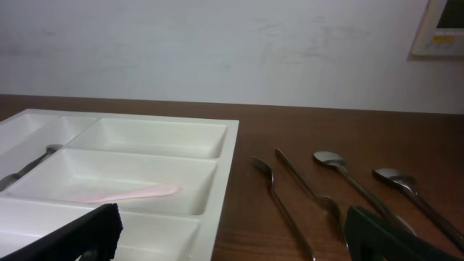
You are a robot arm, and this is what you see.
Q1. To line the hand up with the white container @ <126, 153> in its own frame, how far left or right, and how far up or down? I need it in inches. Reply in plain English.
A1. In the gripper's own frame, pointing the fingers straight at the white container @ <126, 153> calls for a shift of 6.1 inches to the left and 4.1 inches down.

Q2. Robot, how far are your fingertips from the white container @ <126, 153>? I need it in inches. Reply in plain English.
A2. The separation between the fingertips and the white container @ <126, 153> measures 11.6 inches.

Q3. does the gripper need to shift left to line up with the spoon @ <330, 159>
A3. no

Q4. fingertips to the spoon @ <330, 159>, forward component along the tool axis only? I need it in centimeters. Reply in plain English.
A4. Measured along the approach axis, the fingertips are short of the spoon @ <330, 159> by 27.4 centimeters.

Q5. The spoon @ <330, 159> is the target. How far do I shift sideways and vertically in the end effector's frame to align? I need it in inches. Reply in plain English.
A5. In the tool frame, pointing the fingers straight at the spoon @ <330, 159> calls for a shift of 6.7 inches to the right and 5.6 inches down.

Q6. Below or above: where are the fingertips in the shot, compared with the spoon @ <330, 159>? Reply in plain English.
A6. In the shot, the fingertips are below the spoon @ <330, 159>.

